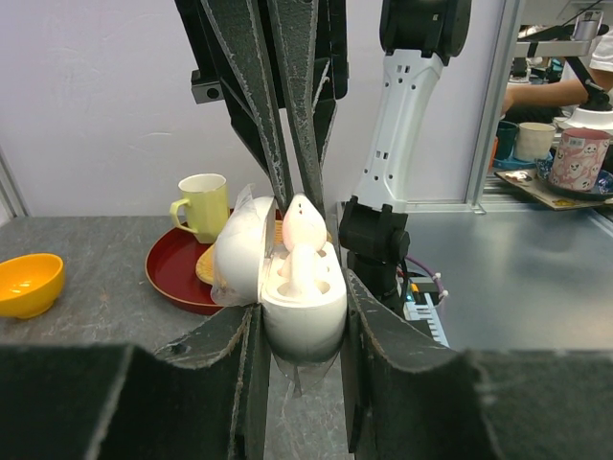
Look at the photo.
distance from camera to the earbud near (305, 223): 126 millimetres
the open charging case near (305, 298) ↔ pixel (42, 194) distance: 955 millimetres
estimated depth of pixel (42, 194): 832 millimetres
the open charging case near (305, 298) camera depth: 97 millimetres
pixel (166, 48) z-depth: 684 millimetres
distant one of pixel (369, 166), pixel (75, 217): Pixel (75, 217)
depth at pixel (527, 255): 645 millimetres
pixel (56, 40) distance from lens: 680 millimetres
